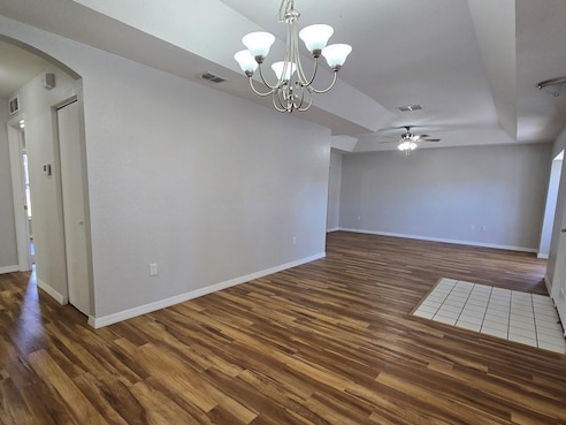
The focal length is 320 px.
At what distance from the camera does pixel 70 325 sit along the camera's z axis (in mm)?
2758

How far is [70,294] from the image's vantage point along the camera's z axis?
3.18 m

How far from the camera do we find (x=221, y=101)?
3.72m

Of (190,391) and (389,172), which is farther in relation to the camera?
(389,172)

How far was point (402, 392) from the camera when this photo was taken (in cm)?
208

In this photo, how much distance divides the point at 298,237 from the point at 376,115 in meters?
2.35

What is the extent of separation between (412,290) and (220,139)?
3095 millimetres

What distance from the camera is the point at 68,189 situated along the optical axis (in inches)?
120

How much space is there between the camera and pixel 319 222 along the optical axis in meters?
5.87

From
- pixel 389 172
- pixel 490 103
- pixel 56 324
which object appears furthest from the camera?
pixel 389 172

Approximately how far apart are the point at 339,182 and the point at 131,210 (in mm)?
7564

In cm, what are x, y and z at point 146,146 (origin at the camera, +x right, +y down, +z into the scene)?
(-131, -61, 302)

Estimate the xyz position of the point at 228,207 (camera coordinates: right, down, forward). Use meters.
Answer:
(-0.69, -0.04, 3.95)

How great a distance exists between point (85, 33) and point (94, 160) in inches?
36.7

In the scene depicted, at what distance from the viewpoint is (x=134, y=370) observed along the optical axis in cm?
214

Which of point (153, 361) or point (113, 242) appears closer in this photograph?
point (153, 361)

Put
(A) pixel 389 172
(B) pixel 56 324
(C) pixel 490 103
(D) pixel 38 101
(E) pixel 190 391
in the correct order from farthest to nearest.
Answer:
(A) pixel 389 172
(C) pixel 490 103
(D) pixel 38 101
(B) pixel 56 324
(E) pixel 190 391

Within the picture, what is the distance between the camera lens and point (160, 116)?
123 inches

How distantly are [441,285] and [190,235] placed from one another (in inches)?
137

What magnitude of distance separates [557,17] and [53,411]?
12.0 feet

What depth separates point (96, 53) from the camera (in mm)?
2649

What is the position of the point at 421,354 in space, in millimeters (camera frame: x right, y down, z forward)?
(1117, 1158, 2588)

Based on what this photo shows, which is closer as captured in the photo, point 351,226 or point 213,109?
point 213,109
